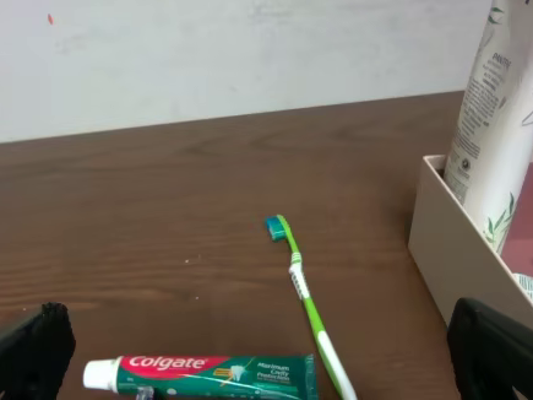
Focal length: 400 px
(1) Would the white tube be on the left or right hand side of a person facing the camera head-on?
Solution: left
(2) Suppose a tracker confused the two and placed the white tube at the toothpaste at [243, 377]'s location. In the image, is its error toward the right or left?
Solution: left
